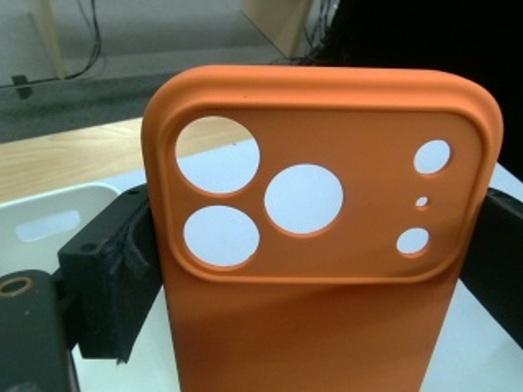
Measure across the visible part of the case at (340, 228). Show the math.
True size ≈ 7.4 cm
Edges: (156, 228), (473, 228)
Size in the image = 473 - 156 = 317 px
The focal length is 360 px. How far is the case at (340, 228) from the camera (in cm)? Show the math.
Depth = focal length * true size / size in the image = 360 * 7.4 / 317 = 8.4 cm
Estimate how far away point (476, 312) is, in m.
0.380
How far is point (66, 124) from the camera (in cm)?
132.8
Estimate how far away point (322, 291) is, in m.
0.089
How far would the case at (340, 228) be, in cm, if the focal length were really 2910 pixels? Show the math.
Depth = focal length * true size / size in the image = 2910 * 7.4 / 317 = 67.9 cm
